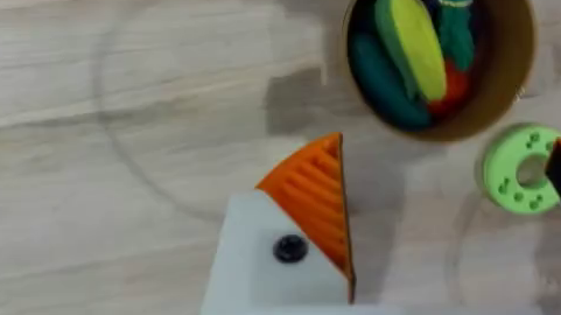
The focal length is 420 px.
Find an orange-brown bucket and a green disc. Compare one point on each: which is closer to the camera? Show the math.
Orange-brown bucket: at (506, 43), depth ≈ 32.8 cm
Green disc: at (527, 197), depth ≈ 41.3 cm
Comparison: 32.8 < 41.3
Closer: orange-brown bucket
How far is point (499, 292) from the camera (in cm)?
44.2
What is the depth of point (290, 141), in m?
0.398
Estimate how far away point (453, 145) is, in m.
0.417
